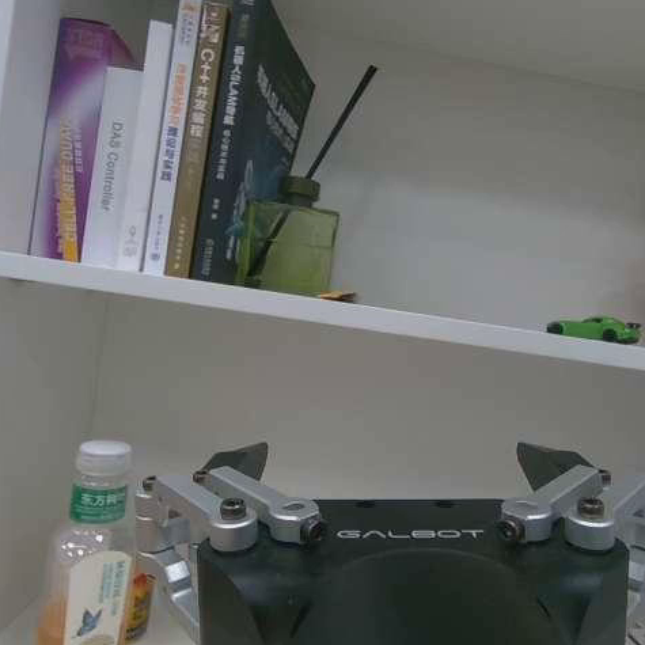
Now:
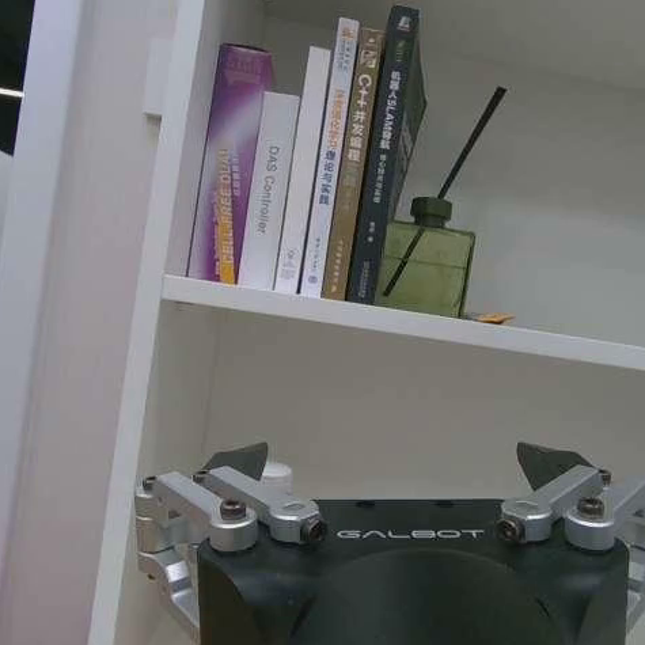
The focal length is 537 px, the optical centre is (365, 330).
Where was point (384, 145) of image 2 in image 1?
[228, 121]
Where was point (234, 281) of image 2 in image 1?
[77, 259]
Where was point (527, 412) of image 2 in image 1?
[420, 396]
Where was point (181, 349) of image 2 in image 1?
[30, 329]
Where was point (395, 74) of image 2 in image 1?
[239, 48]
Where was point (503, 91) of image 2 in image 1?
[374, 70]
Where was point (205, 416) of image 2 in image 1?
[89, 401]
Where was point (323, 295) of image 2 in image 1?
[166, 273]
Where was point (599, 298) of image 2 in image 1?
[492, 281]
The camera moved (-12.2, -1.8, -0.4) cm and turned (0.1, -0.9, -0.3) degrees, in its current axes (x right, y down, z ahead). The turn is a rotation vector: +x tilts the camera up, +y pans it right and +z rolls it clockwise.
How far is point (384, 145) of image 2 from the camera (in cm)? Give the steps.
Same point in image 1: (228, 121)
Lens distortion: small
With the camera's turn undone = (228, 121) rotated by (-0.1, 0.9, 0.3) degrees = (238, 122)
Shift in x = 238 - 384 = -146 px
Pixels from centre = 238 - 365 = -127 px
Depth = (focal length * move right - pixels from centre * move ahead) / shift = (537 * (-12.2) - (-127) * (-0.4)) / (-146) = (-6551.4 - 50.8) / (-146) = -6602.2 / (-146) = 45.2 cm
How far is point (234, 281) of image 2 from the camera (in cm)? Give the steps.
Same point in image 1: (77, 259)
Lens distortion: small
With the camera's turn undone = (77, 259) rotated by (-0.1, 0.9, 0.3) degrees = (88, 259)
Shift in x = 88 - 234 = -146 px
Pixels from centre = 88 - 365 = -277 px
Depth = (focal length * move right - pixels from centre * move ahead) / shift = (537 * (-12.2) - (-277) * (-0.4)) / (-146) = (-6551.4 - 110.8) / (-146) = -6662.2 / (-146) = 45.6 cm
